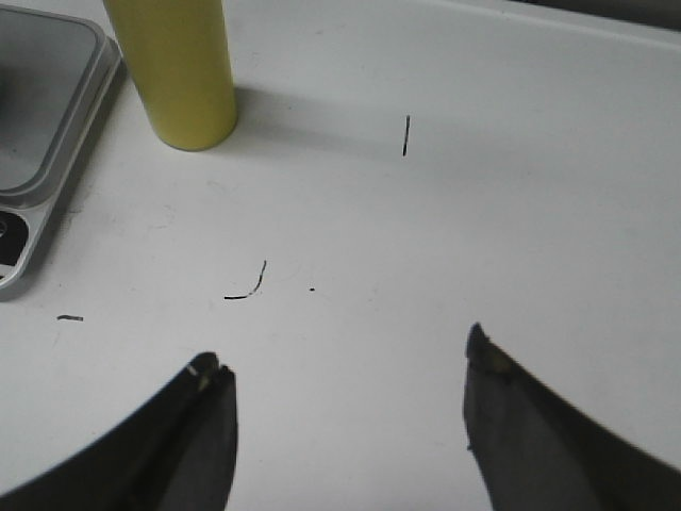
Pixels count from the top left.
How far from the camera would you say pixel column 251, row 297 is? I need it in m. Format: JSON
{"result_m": 0.339}
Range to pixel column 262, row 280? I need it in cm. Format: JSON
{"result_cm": 34.4}
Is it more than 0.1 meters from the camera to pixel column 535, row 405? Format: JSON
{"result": false}
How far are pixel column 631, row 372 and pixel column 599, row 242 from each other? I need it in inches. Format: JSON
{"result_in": 3.6}
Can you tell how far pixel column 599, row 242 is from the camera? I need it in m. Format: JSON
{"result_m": 0.377}
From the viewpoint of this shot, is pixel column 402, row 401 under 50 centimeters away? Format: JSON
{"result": true}
